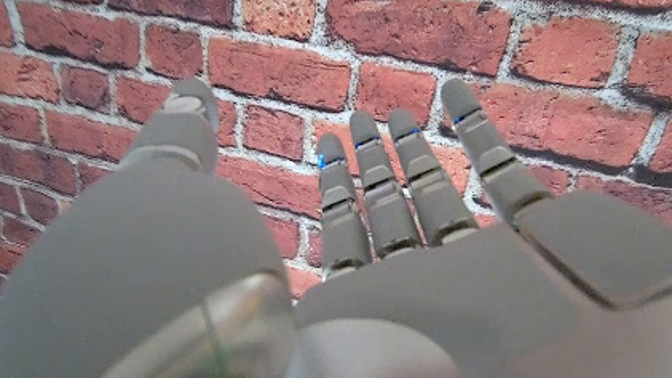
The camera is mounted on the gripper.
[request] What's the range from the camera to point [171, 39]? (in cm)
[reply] 43.6
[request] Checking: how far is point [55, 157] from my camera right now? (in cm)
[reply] 57.0
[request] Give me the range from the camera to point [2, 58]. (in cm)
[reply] 52.0
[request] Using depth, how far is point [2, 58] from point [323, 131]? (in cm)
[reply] 48.9
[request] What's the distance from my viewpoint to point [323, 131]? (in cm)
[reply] 42.3
